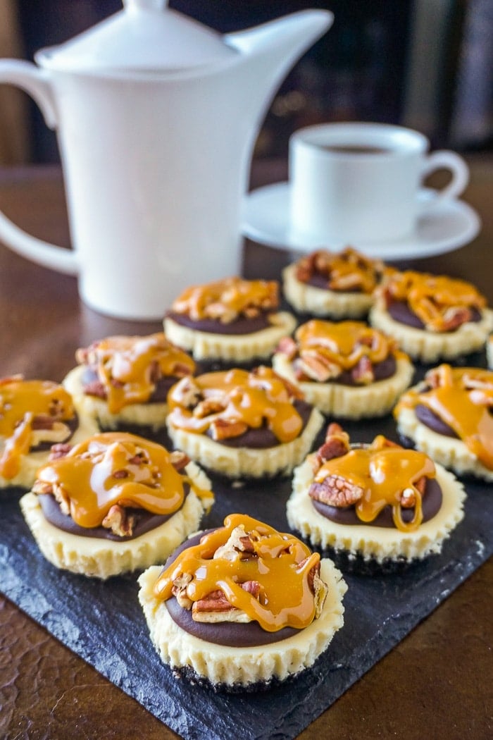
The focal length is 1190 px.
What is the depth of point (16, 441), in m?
0.495
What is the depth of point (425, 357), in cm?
60.9
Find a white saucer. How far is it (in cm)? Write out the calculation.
Pixel: (414, 247)
Opposite edges: (243, 220), (476, 233)
Size in pixels = √((476 − 243)² + (233 − 220)²) = 233 px
Actual size ≈ 14.0 cm
Depth = focal length × actual size / size in pixels = 1190 × 14.0 / 233 = 71.5 cm
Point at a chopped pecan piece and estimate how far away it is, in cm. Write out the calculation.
Pixel: (222, 606)
Opposite edges: (192, 617), (259, 593)
Size in pixels = √((259 − 192)² + (617 − 593)²) = 71 px
Actual size ≈ 2.4 cm
Depth = focal length × actual size / size in pixels = 1190 × 2.4 / 71 = 40.2 cm
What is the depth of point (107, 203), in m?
0.599
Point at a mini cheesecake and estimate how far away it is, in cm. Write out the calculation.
Pixel: (242, 606)
Opposite edges: (146, 615), (343, 595)
Size in pixels = √((343 − 146)² + (615 − 595)²) = 198 px
Actual size ≈ 6.8 cm
Depth = focal length × actual size / size in pixels = 1190 × 6.8 / 198 = 40.9 cm
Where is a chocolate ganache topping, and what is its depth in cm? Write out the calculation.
Pixel: (113, 485)
Opposite edges: (34, 491), (189, 479)
Size in pixels = √((189 − 34)² + (491 − 479)²) = 155 px
Actual size ≈ 6.0 cm
Depth = focal length × actual size / size in pixels = 1190 × 6.0 / 155 = 46.1 cm
